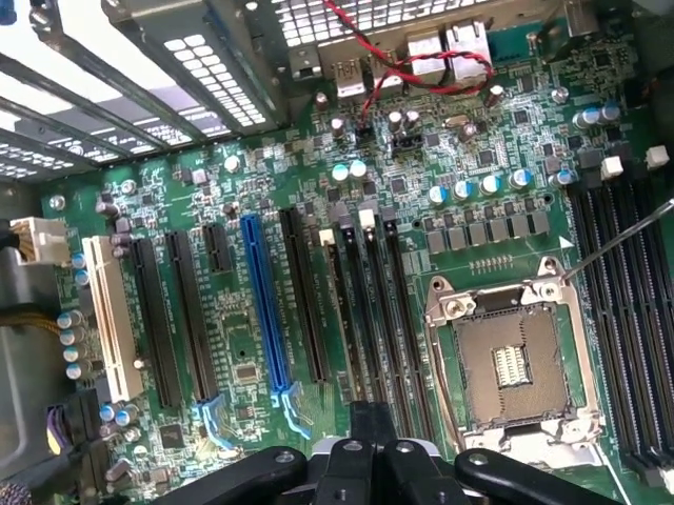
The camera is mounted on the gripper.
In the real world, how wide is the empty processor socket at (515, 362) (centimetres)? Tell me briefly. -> The real width of the empty processor socket at (515, 362) is roughly 4.9 cm.
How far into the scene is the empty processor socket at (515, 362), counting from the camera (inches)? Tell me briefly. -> The camera is separated from the empty processor socket at (515, 362) by 8.2 in.
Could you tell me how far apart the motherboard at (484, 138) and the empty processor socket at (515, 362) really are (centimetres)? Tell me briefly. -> Straight-line distance, the motherboard at (484, 138) to the empty processor socket at (515, 362): 11.5 cm.
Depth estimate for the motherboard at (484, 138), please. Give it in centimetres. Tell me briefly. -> The motherboard at (484, 138) sits 21.1 cm from the camera.
